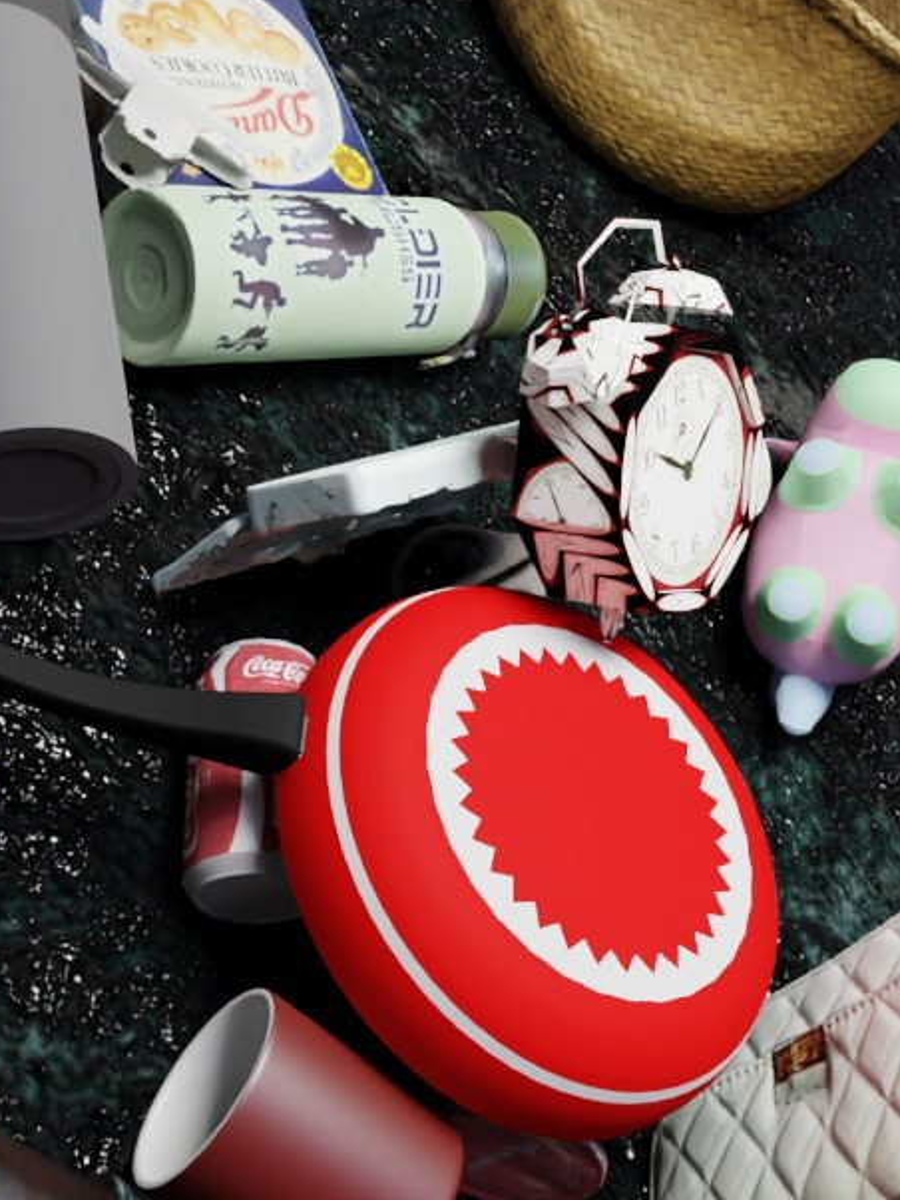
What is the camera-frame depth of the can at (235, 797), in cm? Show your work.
Edges: (256, 638), (238, 922)
Actual size across the line of sight ≈ 10.7 cm
Size in the image = √((256 - 238)² + (922 - 638)²) = 285 px
Focal length ≈ 1830 px
Distance from the camera = focal length × actual size / size in the image = 1830 × 10.7 / 285 = 68.7 cm
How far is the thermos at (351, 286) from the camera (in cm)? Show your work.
Edges: (110, 277), (544, 261)
Actual size across the line of sight ≈ 20.1 cm
Size in the image = √((544 - 110)² + (277 - 261)²) = 434 px
Distance from the camera = focal length × actual size / size in the image = 1830 × 20.1 / 434 = 84.8 cm
